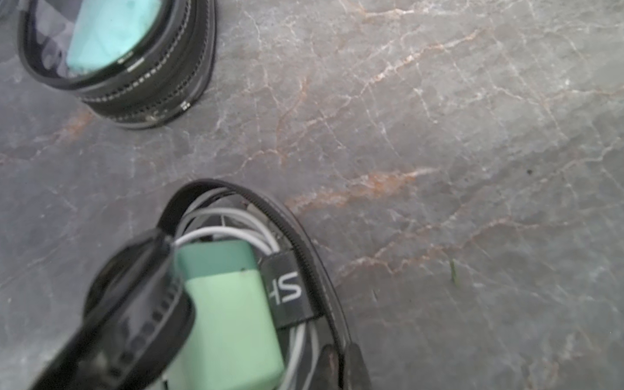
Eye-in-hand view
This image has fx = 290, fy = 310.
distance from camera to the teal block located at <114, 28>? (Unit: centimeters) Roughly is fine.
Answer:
13 cm
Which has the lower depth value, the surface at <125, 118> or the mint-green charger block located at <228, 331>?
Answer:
The mint-green charger block located at <228, 331>
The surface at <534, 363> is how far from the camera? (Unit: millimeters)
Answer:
106 mm
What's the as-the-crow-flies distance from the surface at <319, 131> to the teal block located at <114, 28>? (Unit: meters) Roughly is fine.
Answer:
0.10 m
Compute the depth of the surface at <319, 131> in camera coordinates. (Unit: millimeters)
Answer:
143 mm
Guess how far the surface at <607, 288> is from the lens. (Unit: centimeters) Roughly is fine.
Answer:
11 cm
